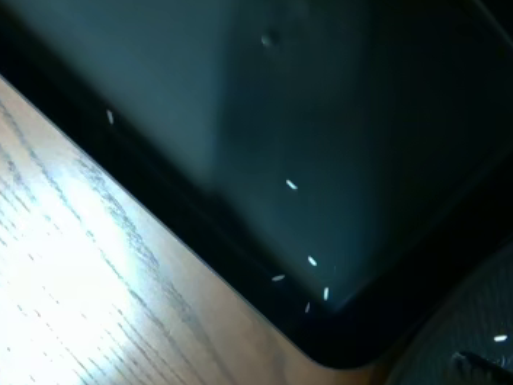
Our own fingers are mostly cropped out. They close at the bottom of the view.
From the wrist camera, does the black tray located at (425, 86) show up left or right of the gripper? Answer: right
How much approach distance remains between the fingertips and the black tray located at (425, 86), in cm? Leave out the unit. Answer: 16.4
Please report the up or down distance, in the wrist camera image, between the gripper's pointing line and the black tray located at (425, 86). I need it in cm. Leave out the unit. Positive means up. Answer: 2.6
